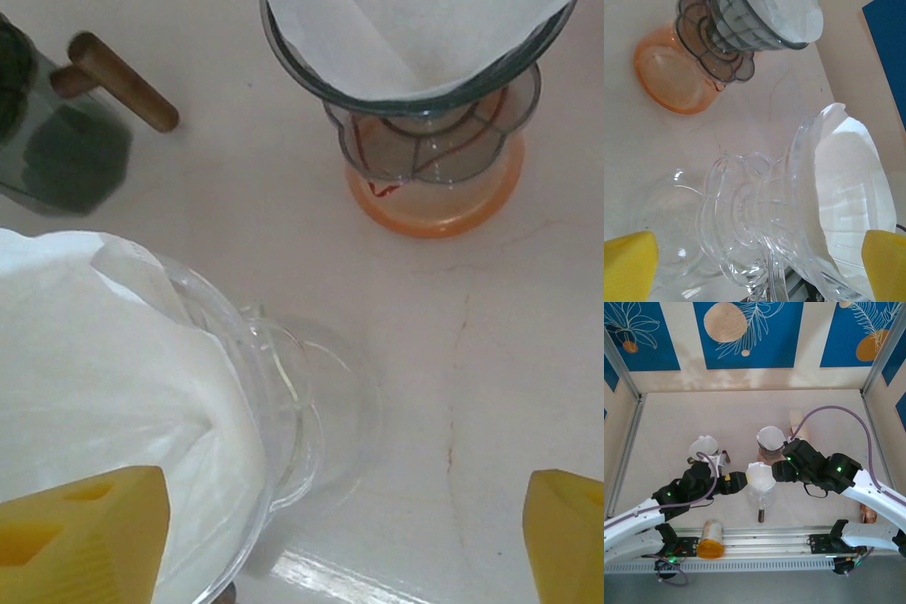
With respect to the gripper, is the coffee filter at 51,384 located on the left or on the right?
left
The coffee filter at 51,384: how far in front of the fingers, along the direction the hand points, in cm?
7.5cm
